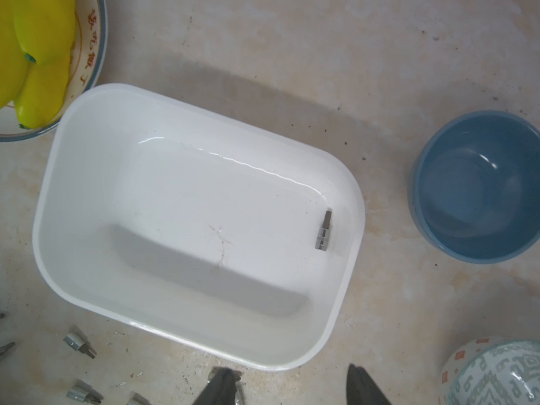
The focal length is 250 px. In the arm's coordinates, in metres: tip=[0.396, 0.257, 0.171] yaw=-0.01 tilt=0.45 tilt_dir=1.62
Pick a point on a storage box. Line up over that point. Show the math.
Storage box: pixel (56, 182)
Spot straight below the gripper: (297, 280)
Offset right in the image ≈ -0.184 m
Offset up in the image ≈ 0.082 m
Image right, in the arm's axes = (cos(yaw), sin(yaw)) = (cos(-0.01), sin(-0.01)) = (1.000, -0.010)
Image up, in the arm's axes = (-sin(yaw), cos(yaw)) = (0.010, 1.000)
Move = offset right * image right + offset up * image up = -0.184 * (1.000, -0.010) + 0.082 * (0.010, 1.000) = (-0.183, 0.084) m
Goal = tip + move = (0.396, 0.257) + (-0.183, 0.084) = (0.213, 0.341) m
Length of the move = sqrt((-0.183)^2 + 0.084^2) = 0.201 m
Lined up to begin with (within 0.02 m)? 0.201 >= 0.02, so no
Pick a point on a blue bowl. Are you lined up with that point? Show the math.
Blue bowl: pixel (537, 211)
Spot straight below the gripper: (297, 280)
Offset right in the image ≈ 0.203 m
Offset up in the image ≈ 0.064 m
Image right, in the arm's axes = (cos(yaw), sin(yaw)) = (cos(-0.01), sin(-0.01)) = (1.000, -0.010)
Image up, in the arm's axes = (-sin(yaw), cos(yaw)) = (0.010, 1.000)
Move = offset right * image right + offset up * image up = 0.203 * (1.000, -0.010) + 0.064 * (0.010, 1.000) = (0.204, 0.062) m
Goal = tip + move = (0.396, 0.257) + (0.204, 0.062) = (0.600, 0.319) m
Length of the move = sqrt(0.204^2 + 0.062^2) = 0.213 m
Lined up (within 0.02 m)? 0.213 >= 0.02, so no
